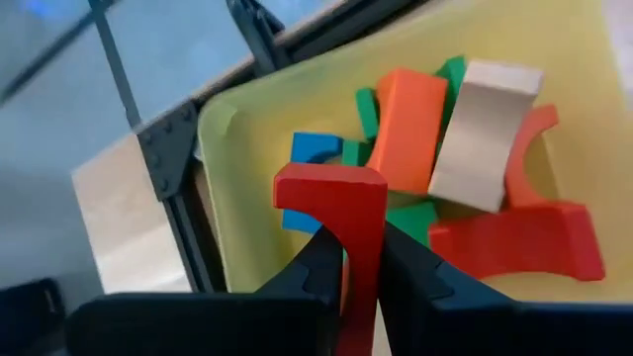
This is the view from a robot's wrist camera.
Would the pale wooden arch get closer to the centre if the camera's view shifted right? yes
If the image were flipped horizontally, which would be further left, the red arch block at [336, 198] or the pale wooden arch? the pale wooden arch
